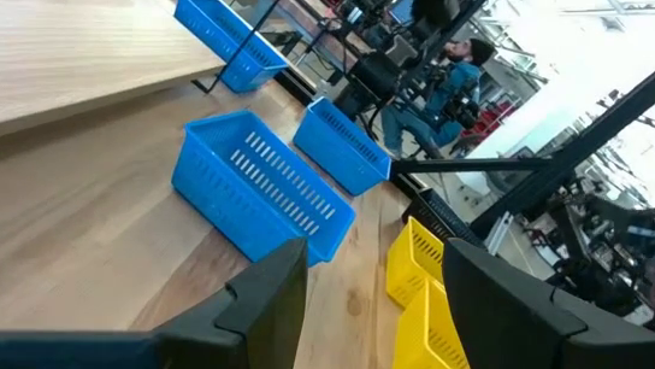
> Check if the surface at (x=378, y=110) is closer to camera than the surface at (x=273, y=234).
No.
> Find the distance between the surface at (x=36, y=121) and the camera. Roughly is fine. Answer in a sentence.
I'd say 24 centimeters.
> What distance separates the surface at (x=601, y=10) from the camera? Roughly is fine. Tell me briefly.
318 centimeters from the camera.
